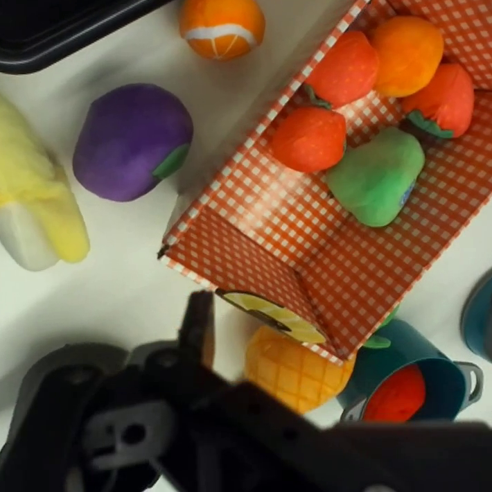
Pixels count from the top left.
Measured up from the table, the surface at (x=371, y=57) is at 2.2 in.
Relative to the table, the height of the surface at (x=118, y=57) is 0.0 in.
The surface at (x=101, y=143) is 2.1 in above the table.
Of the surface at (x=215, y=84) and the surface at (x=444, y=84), the surface at (x=444, y=84) is higher.
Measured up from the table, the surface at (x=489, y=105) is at 2.0 in.
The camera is 15.0 in above the table.
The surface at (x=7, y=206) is 2.2 in above the table.
